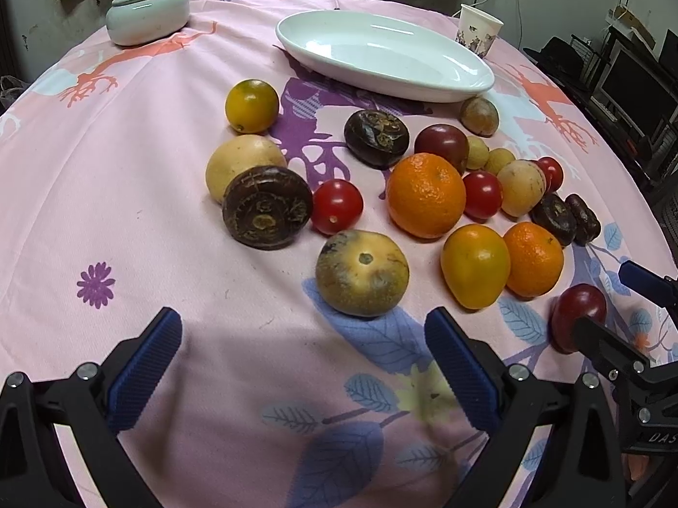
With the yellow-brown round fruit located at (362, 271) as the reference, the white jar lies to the left in the picture.
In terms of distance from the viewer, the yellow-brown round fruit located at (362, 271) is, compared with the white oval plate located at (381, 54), closer.
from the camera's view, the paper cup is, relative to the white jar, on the right.
